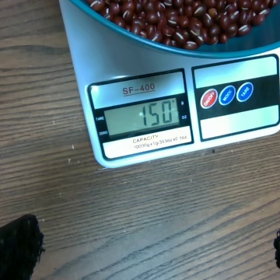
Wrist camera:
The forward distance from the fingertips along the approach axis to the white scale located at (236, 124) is 112 mm.
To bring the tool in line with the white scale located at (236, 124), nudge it right.
